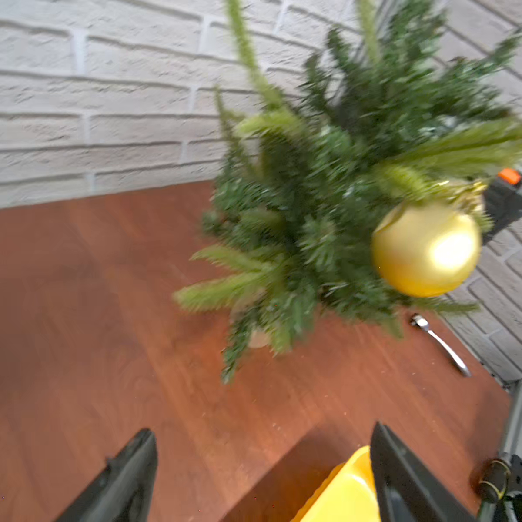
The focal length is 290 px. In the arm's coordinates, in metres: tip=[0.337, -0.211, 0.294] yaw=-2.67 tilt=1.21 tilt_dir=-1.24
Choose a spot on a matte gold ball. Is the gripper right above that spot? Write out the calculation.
Matte gold ball: at (426, 240)
Where the gripper would land: (164, 507)
Offset right in the image ≈ 0.090 m
Offset up in the image ≈ 0.097 m
Image right, in the arm's axes = (cos(yaw), sin(yaw)) = (cos(-2.67), sin(-2.67)) = (-0.891, -0.454)
Image up, in the arm's axes = (-sin(yaw), cos(yaw)) = (0.454, -0.891)
Move = offset right * image right + offset up * image up = 0.090 * (-0.891, -0.454) + 0.097 * (0.454, -0.891) = (-0.036, -0.127) m
Goal = tip + move = (0.337, -0.211) + (-0.036, -0.127) = (0.301, -0.338) m
Distance to move = sqrt((-0.036)^2 + (-0.127)^2) = 0.132 m
Lined up (within 0.02 m)? 0.132 >= 0.02, so no
